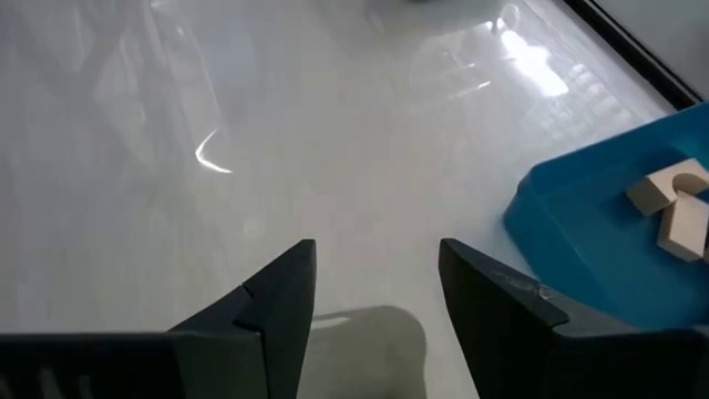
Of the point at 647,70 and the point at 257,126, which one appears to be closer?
the point at 257,126

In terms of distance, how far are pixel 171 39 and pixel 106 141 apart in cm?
14.6

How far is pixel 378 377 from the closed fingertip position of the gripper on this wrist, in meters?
0.189

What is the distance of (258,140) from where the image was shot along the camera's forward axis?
1.149 ft

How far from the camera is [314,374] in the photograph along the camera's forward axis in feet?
0.849

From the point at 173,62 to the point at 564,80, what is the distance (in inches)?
17.46

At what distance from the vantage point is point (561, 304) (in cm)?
6.8

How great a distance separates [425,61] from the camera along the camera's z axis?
415mm

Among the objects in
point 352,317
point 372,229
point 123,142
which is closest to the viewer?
point 352,317

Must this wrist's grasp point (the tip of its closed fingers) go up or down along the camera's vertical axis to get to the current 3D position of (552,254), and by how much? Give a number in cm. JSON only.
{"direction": "down", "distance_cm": 2.6}

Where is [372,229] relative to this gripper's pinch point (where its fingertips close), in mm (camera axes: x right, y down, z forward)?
(8, 11, 205)

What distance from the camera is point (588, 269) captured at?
0.794 feet

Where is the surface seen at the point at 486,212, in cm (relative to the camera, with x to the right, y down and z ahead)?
(12.4, 1.5, 32.9)

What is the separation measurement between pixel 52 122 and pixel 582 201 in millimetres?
514

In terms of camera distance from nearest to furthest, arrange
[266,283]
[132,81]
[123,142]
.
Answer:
[266,283], [123,142], [132,81]

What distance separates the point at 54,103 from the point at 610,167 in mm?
557

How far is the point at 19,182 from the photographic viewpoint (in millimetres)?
314

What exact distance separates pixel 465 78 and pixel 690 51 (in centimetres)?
30.0

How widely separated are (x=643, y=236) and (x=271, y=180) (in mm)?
342

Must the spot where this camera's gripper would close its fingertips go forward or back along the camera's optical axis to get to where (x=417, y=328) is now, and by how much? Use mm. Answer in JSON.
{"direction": "forward", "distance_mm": 169}

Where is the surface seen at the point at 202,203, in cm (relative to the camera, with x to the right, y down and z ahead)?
(-13.1, 0.6, 31.6)

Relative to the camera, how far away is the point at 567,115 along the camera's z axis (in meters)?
0.390

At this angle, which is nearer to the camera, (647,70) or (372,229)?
(372,229)

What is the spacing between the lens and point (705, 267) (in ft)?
1.025

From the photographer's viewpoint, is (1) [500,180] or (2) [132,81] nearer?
(1) [500,180]

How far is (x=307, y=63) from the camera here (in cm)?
40.2

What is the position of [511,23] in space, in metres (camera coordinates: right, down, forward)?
(0.204, -0.220, 0.457)
